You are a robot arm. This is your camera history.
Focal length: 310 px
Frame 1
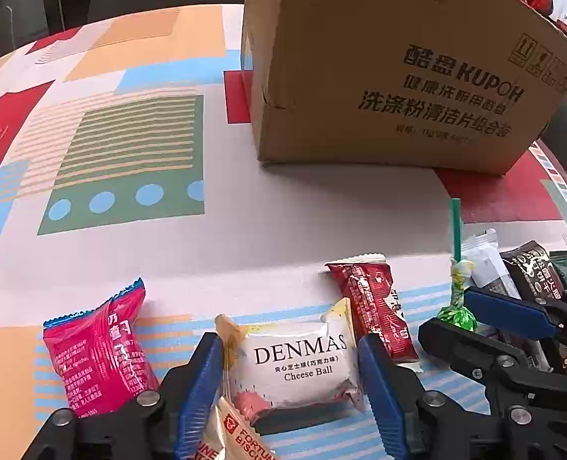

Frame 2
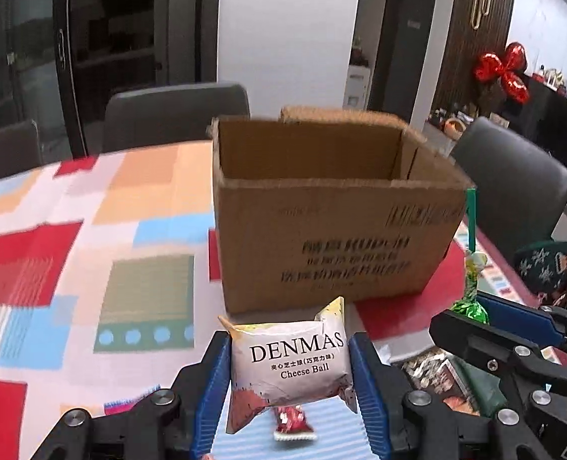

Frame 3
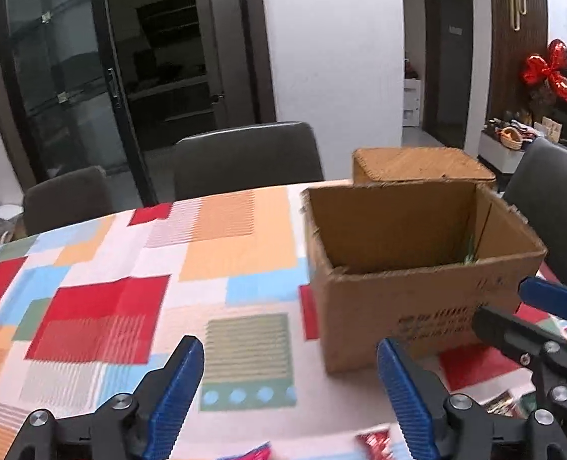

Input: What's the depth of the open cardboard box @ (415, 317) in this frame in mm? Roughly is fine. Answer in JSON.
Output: {"answer_mm": 253}
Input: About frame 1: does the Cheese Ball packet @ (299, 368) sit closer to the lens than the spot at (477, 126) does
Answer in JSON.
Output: {"answer": true}
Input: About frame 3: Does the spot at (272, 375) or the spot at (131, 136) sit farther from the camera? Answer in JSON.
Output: {"answer": "spot at (131, 136)"}
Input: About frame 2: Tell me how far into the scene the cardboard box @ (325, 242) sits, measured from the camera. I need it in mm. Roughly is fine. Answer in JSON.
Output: {"answer_mm": 252}
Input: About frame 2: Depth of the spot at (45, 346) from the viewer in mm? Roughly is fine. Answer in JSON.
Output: {"answer_mm": 238}
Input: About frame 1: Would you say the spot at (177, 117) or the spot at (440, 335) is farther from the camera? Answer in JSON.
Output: {"answer": "spot at (177, 117)"}
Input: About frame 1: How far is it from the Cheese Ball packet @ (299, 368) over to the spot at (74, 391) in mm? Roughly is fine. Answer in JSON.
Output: {"answer_mm": 86}
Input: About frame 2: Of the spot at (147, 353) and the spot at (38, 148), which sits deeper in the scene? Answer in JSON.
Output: {"answer": "spot at (38, 148)"}
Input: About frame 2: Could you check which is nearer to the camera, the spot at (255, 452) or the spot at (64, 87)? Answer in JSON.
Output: {"answer": "spot at (255, 452)"}
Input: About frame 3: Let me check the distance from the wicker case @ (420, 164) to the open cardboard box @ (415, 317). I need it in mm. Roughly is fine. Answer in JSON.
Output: {"answer_mm": 359}
